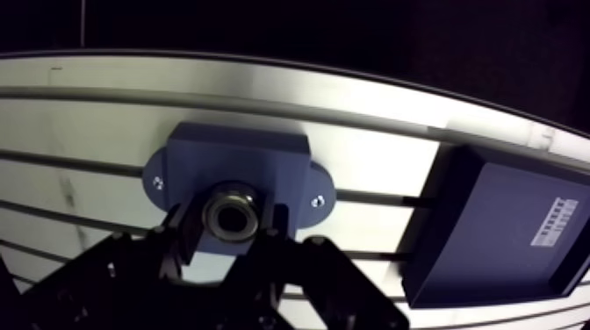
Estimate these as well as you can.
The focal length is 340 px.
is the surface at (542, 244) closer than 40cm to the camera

Yes

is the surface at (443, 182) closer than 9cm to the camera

No

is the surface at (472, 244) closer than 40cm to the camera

Yes

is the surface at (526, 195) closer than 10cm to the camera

No

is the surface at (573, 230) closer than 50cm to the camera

Yes

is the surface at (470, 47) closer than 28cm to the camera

Yes

